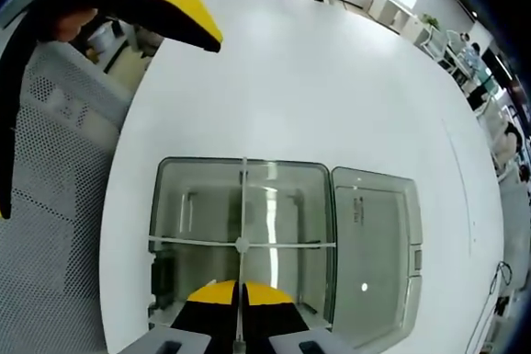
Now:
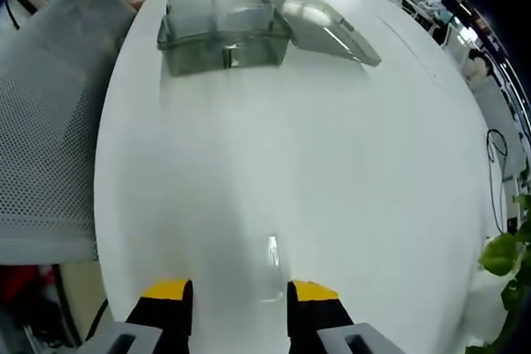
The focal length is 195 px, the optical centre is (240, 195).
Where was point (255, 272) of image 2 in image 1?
out of view
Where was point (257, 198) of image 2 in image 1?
out of view
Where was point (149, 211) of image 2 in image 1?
out of view
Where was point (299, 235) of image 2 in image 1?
out of view
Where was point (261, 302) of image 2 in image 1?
out of view
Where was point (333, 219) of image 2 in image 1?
out of view
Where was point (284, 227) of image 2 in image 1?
out of view
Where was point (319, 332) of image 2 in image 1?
on the gripper
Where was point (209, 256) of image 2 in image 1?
out of view
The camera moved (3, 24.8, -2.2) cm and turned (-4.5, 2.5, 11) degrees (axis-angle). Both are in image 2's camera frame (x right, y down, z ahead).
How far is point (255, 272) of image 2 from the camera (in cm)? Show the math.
Same point in image 1: out of view, so can't triangulate
Depth by eye ≈ 12.5 cm
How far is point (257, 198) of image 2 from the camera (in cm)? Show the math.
Same point in image 1: out of view, so can't triangulate
Depth by eye ≈ 13.5 cm
